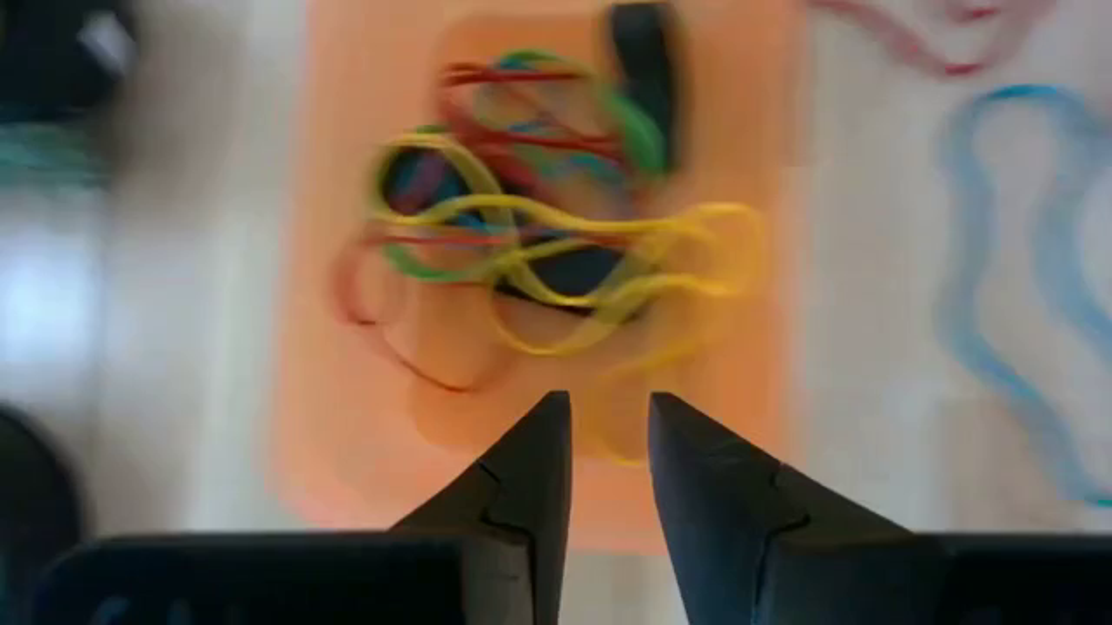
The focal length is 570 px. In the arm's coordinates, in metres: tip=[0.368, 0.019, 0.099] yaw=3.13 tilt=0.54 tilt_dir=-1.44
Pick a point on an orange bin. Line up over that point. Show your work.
Orange bin: at (379, 434)
Where the gripper would land: (613, 419)
Error right in the picture ≈ -0.084 m
Error up in the picture ≈ -0.006 m
Picture right, in the arm's axes = (cos(yaw), sin(yaw)) = (cos(3.13), sin(3.13)) = (-1.000, 0.012)
Picture up, in the arm's axes = (-sin(yaw), cos(yaw)) = (-0.012, -1.000)
Move = error right × picture right + error up × picture up = -0.084 × (-1.000, 0.012) + (-0.006) × (-0.012, -1.000) = (0.084, 0.005) m
Target = tip + move = (0.368, 0.019) + (0.084, 0.005) = (0.452, 0.024) m
Length of the move = √(0.084² + 0.005²) = 0.084 m
Lined up already (within 0.02 m)? 0.084 ≥ 0.02, so no
